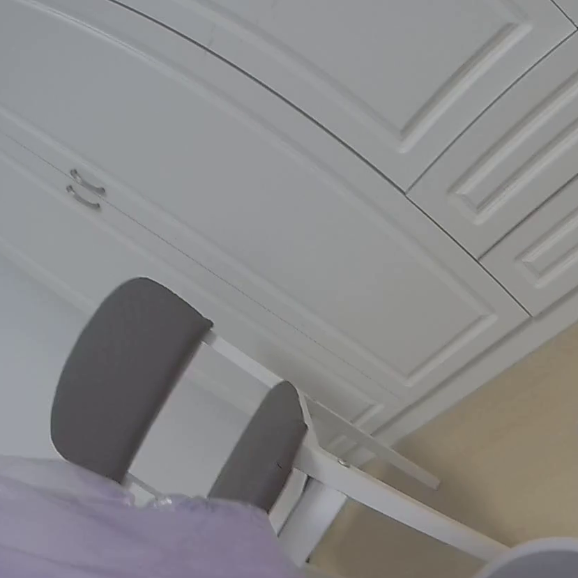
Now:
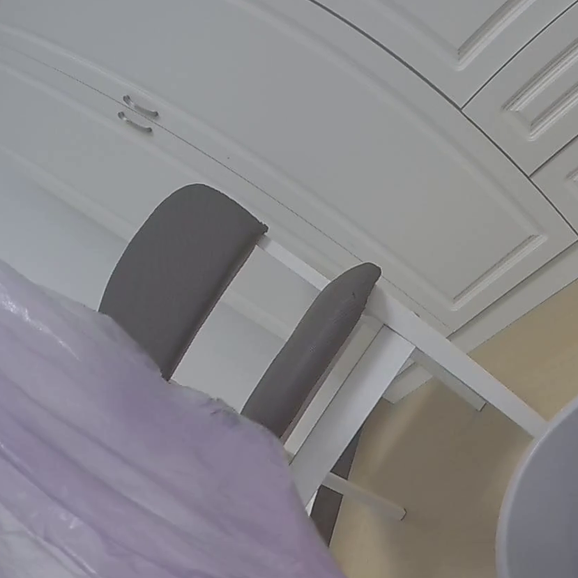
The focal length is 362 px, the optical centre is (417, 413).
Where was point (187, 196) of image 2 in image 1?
[130, 293]
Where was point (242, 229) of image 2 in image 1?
[187, 328]
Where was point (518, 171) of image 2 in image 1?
[466, 255]
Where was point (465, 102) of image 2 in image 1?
[409, 185]
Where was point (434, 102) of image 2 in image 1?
[378, 187]
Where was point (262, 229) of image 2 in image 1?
[207, 325]
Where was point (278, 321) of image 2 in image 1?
[235, 394]
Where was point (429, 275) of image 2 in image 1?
[381, 354]
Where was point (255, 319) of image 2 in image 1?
[213, 391]
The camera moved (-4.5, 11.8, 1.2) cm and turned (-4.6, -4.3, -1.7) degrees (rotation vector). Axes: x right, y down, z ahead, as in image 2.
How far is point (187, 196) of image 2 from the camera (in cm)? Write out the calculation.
In image 1: (130, 293)
Lens distortion: too large to triangulate
Estimated depth ~ 52.0 cm
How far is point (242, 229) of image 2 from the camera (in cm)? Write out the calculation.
In image 1: (187, 328)
Lens distortion: too large to triangulate
Estimated depth ~ 55.9 cm
